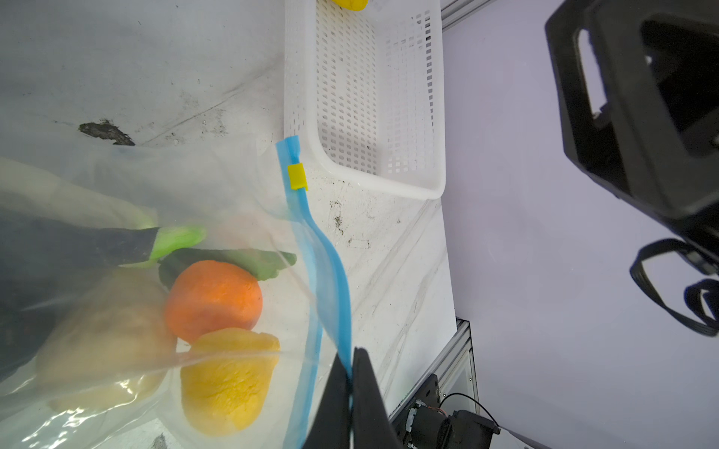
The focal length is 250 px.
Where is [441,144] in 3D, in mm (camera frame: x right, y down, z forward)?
(138, -111, 393)

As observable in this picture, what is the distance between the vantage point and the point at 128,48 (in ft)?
0.698

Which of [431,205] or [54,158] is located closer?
[54,158]

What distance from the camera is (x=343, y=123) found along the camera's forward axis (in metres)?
0.384

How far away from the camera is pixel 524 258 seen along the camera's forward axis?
0.581m

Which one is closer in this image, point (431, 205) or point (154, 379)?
point (154, 379)

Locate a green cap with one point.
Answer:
[177, 240]

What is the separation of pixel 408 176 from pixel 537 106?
34.2 centimetres

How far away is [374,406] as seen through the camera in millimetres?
67

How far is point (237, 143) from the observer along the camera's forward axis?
27.0cm

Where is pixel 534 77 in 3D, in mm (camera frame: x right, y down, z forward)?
(373, -275, 519)

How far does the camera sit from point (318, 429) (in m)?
0.061

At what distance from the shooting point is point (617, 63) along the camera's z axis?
91 mm

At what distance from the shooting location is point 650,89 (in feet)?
0.297

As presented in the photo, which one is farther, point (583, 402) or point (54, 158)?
point (583, 402)

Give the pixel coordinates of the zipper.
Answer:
[330, 264]

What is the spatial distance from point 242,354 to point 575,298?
2.154ft

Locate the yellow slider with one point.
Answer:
[296,176]

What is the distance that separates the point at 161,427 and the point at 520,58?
2.531 feet

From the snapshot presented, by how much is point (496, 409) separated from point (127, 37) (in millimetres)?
981
